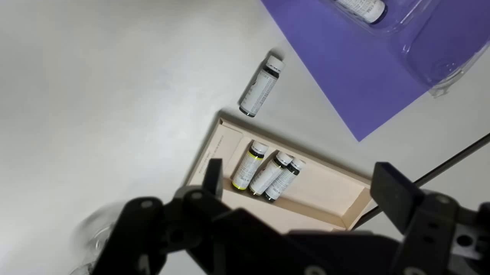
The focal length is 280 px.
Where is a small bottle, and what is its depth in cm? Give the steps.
Position in the image: (257, 94)
Edge pixels: (245, 113), (278, 58)
Apparent size = √((278 - 245)² + (113 - 58)²) = 64 px
True size ≈ 7.8 cm
Distance = focal length × true size / apparent size = 280 × 7.8 / 64 = 34.1 cm
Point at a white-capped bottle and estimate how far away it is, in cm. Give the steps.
Position in the image: (268, 175)
Edge pixels: (251, 192), (286, 154)
Apparent size = √((286 - 251)² + (192 - 154)²) = 52 px
True size ≈ 7.7 cm
Distance = focal length × true size / apparent size = 280 × 7.7 / 52 = 41.5 cm
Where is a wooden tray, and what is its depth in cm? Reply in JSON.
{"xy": [322, 203], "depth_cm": 47.3}
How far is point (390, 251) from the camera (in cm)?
8.8
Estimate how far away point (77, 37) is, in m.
0.303
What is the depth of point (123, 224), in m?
0.096
